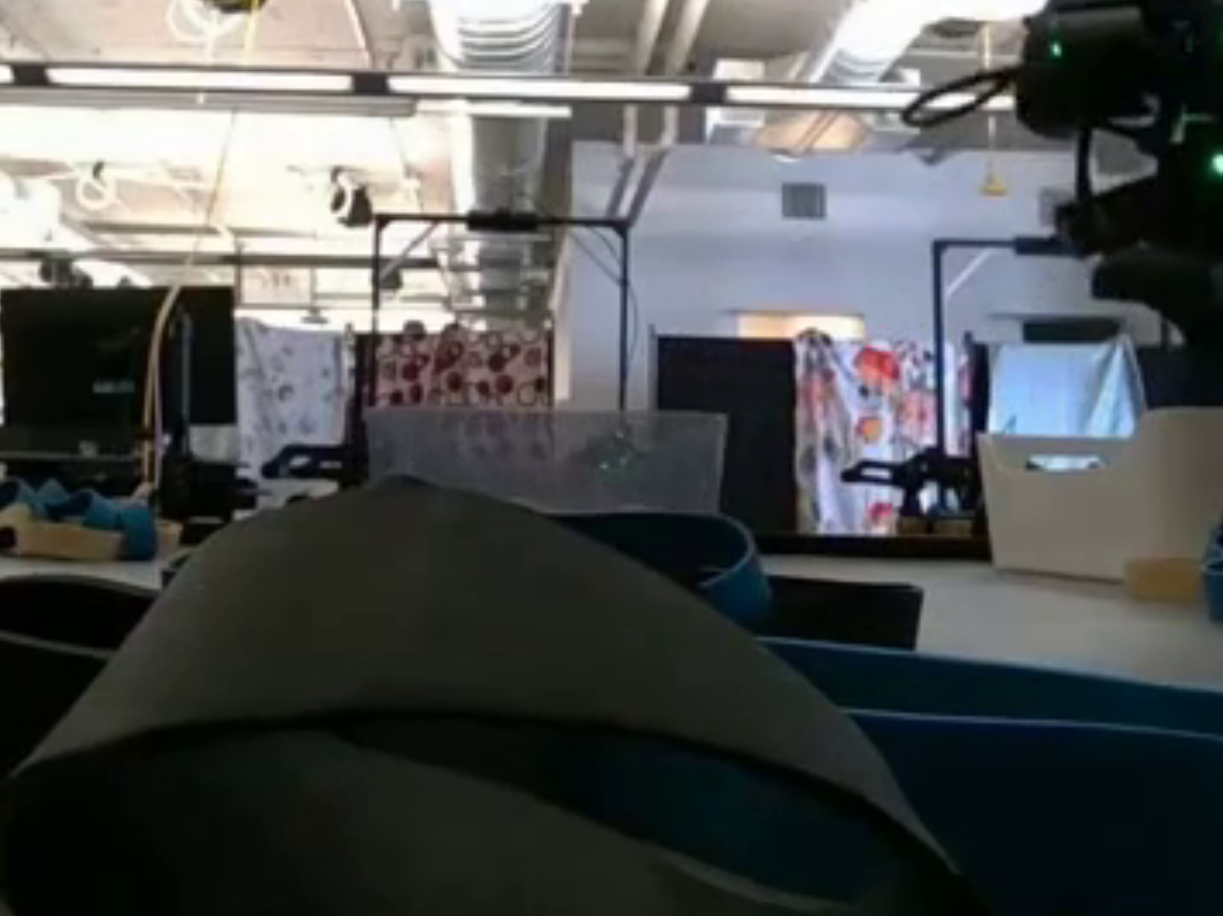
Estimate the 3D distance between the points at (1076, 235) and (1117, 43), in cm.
9.5
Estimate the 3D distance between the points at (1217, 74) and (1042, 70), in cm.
8.1
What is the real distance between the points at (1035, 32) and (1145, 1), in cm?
5.2
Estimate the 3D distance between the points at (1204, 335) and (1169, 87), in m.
0.124
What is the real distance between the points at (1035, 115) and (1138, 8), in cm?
6.7
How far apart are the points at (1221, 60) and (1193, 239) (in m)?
0.083
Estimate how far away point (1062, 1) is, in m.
0.590
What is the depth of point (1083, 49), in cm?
56.1
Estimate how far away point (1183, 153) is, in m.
0.542
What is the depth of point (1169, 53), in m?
0.551
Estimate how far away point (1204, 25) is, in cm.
52.4
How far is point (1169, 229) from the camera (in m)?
0.549
